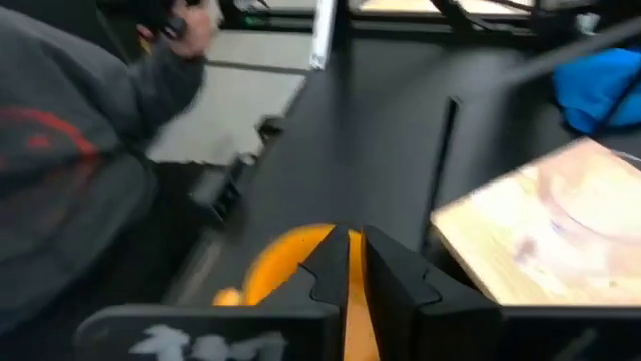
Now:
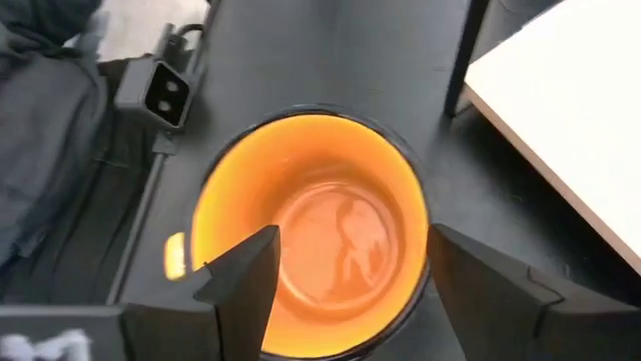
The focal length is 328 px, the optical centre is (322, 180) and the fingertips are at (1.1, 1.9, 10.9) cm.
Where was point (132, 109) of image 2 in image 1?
[205, 206]
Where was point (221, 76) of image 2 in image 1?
[263, 193]
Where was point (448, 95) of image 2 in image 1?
[422, 231]
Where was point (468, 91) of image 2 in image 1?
[437, 231]
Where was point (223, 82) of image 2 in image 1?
[263, 197]
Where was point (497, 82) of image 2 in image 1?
[458, 231]
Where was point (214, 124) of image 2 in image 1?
[248, 226]
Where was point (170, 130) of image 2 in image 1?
[218, 225]
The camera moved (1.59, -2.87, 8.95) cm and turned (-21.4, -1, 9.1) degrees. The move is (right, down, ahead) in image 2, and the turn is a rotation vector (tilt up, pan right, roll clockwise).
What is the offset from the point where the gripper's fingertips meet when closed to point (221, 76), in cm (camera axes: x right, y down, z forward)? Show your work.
Match in image 1: (263, 193)
Lens distortion: small
Corrected for the turn = (263, 193) rotated by (21.4, 1, -9.1) degrees = (259, 76)
Disparity in x = 259 - 221 = 38 px
Pixels from centre = 259 - 322 = -63 px
Depth = (focal length * move right - pixels from centre * move ahead) / disparity = (328 * 1.59 - (-63) * 8.95) / 38 = (521.52 - (-563.85)) / 38 = 1085.37 / 38 = 28.6 cm
Right of the camera = (x - centre x) * depth / focal length = (221 - 322) * 28.6 / 328 = -8.8 cm
Down from the camera = (y - centre y) * depth / focal length = (76 - 180) * 28.6 / 328 = -9.1 cm
Offset = (right, down, depth) - fingertips = (-8.8, -9.1, 28.6) - (1.1, 1.9, 10.9) = (-9.9, -11.0, 17.7) cm
Would closing now pinch that exact spot? no
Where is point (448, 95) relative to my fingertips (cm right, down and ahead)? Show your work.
Match in image 1: (422, 231)
Lens distortion: small
Corrected for the turn = (422, 231) rotated by (21.4, 1, -9.1) degrees = (428, 90)
Disparity in x = 428 - 448 = -20 px
Pixels from centre = 428 - 322 = 106 px
Depth = (focal length * move right - pixels from centre * move ahead) / disparity = (328 * 1.59 - 106 * 8.95) / (-20) = (521.52 - 948.7) / (-20) = -427.18 / (-20) = 21.4 cm
Right of the camera = (x - centre x) * depth / focal length = (448 - 322) * 21.4 / 328 = 8.2 cm
Down from the camera = (y - centre y) * depth / focal length = (95 - 180) * 21.4 / 328 = -5.5 cm
Offset = (right, down, depth) - fingertips = (8.2, -5.5, 21.4) - (1.1, 1.9, 10.9) = (7.1, -7.4, 10.5) cm
Would closing now pinch that exact spot? no
